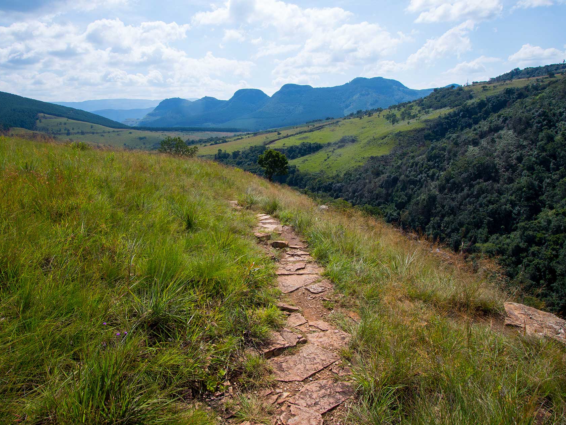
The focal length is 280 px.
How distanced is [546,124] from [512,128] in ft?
18.6

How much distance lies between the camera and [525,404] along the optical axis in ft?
5.54

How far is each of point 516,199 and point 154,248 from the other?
54.9 metres

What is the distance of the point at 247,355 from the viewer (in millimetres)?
2237

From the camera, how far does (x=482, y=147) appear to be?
60.6 meters

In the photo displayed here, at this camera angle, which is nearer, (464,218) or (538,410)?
(538,410)

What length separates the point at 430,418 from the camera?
1657 mm

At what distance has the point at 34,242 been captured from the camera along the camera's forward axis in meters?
2.39

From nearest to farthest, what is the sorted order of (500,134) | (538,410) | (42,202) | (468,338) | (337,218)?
(538,410) → (468,338) → (42,202) → (337,218) → (500,134)

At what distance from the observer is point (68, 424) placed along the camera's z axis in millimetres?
1274

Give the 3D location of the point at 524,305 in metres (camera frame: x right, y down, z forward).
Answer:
(3.55, 1.37, 4.06)

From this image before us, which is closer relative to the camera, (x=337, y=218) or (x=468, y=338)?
(x=468, y=338)

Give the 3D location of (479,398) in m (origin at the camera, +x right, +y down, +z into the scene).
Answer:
(1.28, 1.21, 1.80)

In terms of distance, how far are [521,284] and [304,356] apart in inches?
180

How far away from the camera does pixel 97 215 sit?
3195mm

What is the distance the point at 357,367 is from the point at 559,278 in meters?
35.5

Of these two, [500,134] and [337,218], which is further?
[500,134]

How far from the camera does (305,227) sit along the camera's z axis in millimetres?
5843

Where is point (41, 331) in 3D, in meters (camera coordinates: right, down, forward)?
(-1.45, 0.71, 1.64)

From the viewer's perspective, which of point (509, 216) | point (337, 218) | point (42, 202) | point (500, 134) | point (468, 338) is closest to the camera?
point (468, 338)

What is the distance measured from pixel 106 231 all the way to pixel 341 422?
9.57 feet

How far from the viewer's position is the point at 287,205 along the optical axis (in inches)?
293

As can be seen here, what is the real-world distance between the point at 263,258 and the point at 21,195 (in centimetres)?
288
